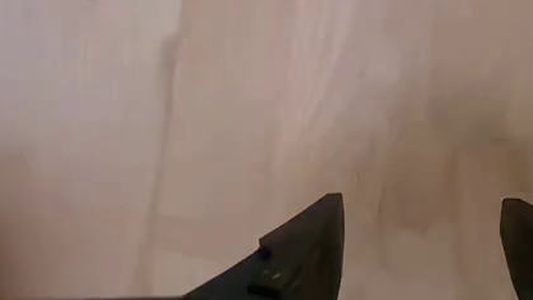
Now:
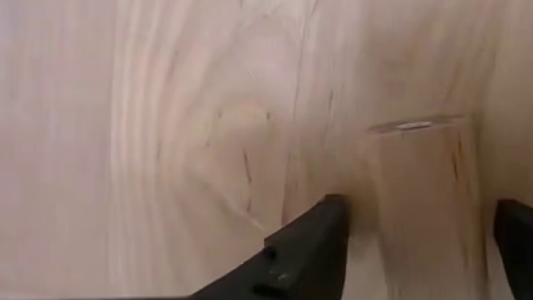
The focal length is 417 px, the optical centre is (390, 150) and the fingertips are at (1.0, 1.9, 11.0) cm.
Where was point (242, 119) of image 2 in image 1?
[356, 147]
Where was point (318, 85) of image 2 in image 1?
[401, 127]
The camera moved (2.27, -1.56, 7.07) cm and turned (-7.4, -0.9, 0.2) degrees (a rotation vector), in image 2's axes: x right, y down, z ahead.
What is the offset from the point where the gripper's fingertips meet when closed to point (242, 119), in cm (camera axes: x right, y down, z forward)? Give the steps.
Match in image 1: (356, 147)
Lens distortion: small
Without the rotation = (356, 147) rotated by (7.4, 0.9, -0.2) degrees = (362, 93)
Parallax in x = 362 - 242 = 120 px
Pixels from centre = 362 - 390 = -28 px
Depth = (focal length * move right - pixels from centre * move ahead) / parallax = (417 * 2.27 - (-28) * 7.07) / 120 = (946.59 - (-197.96)) / 120 = 1144.55 / 120 = 9.5 cm
Right of the camera = (x - centre x) * depth / focal length = (242 - 390) * 9.5 / 417 = -3.4 cm
Down from the camera = (y - centre y) * depth / focal length = (119 - 150) * 9.5 / 417 = -0.7 cm
From the fingertips = (right, down, depth) - fingertips = (-3.4, -0.7, 9.5) - (1.0, 1.9, 11.0) = (-4.4, -2.6, -1.5) cm
Between the fingers? no
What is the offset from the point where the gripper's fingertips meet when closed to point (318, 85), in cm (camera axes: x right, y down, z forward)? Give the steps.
Match in image 1: (401, 127)
Lens distortion: small
Without the rotation = (401, 127) rotated by (7.4, 0.9, -0.2) degrees = (408, 72)
Parallax in x = 408 - 318 = 90 px
Pixels from centre = 408 - 390 = 18 px
Depth = (focal length * move right - pixels from centre * move ahead) / parallax = (417 * 2.27 - 18 * 7.07) / 90 = (946.59 - 127.26) / 90 = 819.33 / 90 = 9.1 cm
Right of the camera = (x - centre x) * depth / focal length = (318 - 390) * 9.1 / 417 = -1.6 cm
Down from the camera = (y - centre y) * depth / focal length = (85 - 150) * 9.1 / 417 = -1.4 cm
From the fingertips = (right, down, depth) - fingertips = (-1.6, -1.4, 9.1) - (1.0, 1.9, 11.0) = (-2.6, -3.3, -1.9) cm
Between the fingers? no
